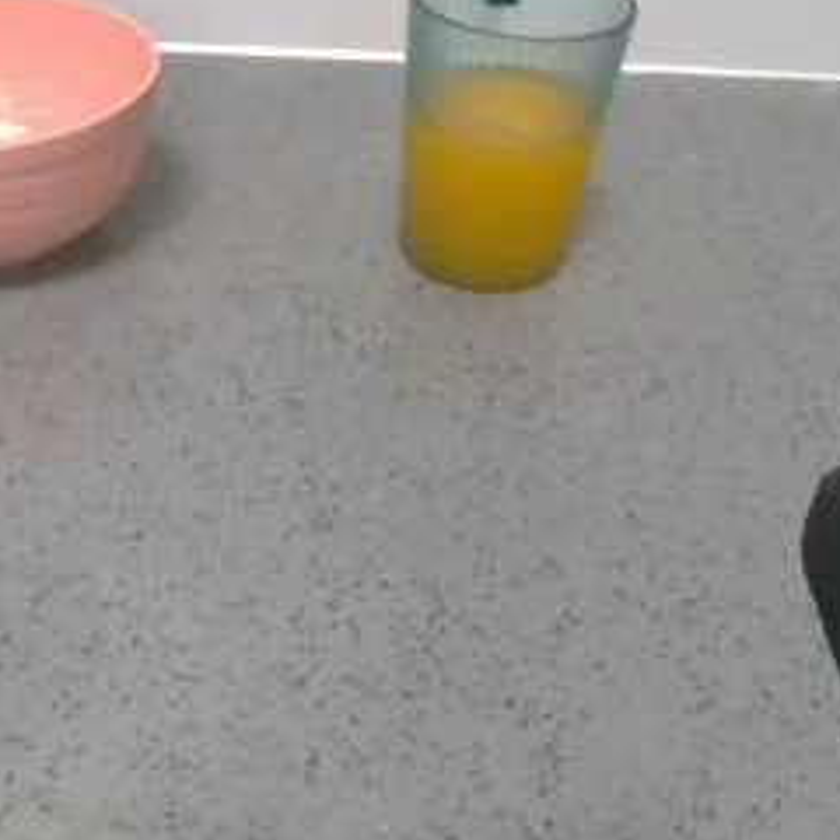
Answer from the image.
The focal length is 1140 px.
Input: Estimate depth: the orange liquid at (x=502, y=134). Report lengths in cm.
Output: approx. 41.8 cm
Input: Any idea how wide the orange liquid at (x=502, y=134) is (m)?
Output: approx. 0.068 m
